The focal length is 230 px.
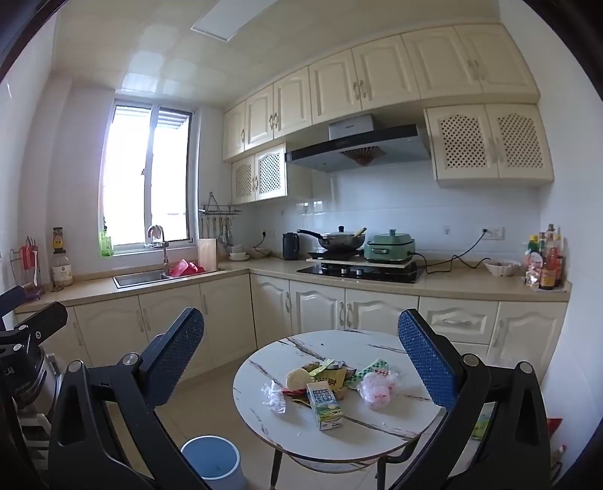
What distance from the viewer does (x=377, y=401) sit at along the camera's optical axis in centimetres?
37.4

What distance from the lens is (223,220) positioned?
2153 millimetres

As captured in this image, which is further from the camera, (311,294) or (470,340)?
(311,294)

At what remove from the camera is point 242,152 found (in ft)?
6.34

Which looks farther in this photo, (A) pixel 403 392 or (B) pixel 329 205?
(B) pixel 329 205

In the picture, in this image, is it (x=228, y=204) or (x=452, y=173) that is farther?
(x=228, y=204)

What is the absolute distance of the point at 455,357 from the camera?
70mm

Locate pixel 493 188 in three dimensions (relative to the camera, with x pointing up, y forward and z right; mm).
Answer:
(344, 1062, 1225)

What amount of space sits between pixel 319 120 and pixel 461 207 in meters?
1.08

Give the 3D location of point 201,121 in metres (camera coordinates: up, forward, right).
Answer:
(1.176, 1.901, -0.950)

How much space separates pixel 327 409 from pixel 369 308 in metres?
0.81

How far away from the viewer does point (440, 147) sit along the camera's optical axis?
3.294 ft

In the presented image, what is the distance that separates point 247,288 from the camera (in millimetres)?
1698

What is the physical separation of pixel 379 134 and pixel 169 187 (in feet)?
5.82

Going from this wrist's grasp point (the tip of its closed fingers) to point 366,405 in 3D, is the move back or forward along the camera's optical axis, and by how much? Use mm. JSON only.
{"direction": "forward", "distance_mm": 263}

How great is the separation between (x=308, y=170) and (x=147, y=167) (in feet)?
4.66

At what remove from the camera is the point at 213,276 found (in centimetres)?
146.7

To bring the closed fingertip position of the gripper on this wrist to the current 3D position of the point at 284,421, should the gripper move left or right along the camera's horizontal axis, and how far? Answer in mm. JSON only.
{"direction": "left", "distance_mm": 32}

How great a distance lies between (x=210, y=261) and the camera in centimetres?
165.5

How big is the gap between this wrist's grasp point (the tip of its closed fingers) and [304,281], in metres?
1.26

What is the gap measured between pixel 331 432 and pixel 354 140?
1.26 m

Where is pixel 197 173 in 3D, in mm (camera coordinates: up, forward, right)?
(630, 1929, -931)

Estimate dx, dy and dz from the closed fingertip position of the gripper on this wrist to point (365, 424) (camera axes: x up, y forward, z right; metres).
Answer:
(-0.323, 0.213, 0.129)

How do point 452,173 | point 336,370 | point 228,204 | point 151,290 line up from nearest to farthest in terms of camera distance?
point 336,370 → point 452,173 → point 151,290 → point 228,204

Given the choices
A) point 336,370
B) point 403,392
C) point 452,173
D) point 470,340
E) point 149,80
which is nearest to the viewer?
point 403,392

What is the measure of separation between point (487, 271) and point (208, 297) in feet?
5.90

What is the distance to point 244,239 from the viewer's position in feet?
7.68
